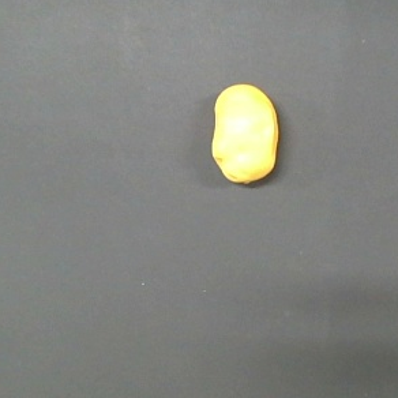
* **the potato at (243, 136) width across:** 64 mm.
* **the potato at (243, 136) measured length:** 95 mm.
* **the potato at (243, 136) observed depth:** 510 mm.
